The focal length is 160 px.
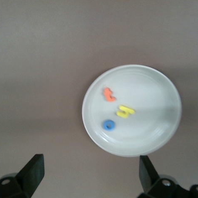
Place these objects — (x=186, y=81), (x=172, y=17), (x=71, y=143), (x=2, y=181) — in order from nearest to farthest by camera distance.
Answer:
(x=2, y=181)
(x=172, y=17)
(x=186, y=81)
(x=71, y=143)

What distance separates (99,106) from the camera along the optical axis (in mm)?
345

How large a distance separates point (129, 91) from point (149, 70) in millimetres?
57

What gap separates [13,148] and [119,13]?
0.379 m

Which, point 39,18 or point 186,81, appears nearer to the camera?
point 39,18

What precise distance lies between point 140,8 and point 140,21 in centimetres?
2.2

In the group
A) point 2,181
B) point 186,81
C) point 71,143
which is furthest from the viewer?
point 71,143

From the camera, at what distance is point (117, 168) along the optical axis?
39.5 centimetres

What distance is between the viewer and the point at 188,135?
0.360 metres

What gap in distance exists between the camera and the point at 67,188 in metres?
0.422

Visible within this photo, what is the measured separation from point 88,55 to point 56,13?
95 mm

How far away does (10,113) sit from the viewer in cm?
36.5

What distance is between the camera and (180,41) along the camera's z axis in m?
0.302

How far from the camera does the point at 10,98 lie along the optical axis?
1.162 feet

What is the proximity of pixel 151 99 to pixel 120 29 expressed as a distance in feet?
0.496

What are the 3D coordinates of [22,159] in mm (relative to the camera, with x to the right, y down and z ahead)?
(-187, 148, 400)

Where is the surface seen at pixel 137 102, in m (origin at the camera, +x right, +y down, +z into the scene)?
(0.082, 0.008, 0.340)

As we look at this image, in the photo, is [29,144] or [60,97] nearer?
[60,97]

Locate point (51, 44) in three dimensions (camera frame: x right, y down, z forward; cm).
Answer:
(-9.1, -10.5, 31.7)

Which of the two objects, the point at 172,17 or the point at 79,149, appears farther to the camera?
the point at 79,149

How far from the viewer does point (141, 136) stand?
36.1 centimetres

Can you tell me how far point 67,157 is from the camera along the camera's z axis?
1.290 feet

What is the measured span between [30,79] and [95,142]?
192mm
